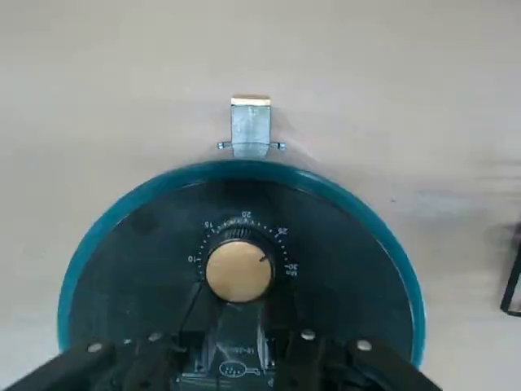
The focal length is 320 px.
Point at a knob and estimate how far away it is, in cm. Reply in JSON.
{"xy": [239, 272], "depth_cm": 14.7}
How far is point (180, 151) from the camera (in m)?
0.42
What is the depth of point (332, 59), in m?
0.39
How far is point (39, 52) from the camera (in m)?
0.40
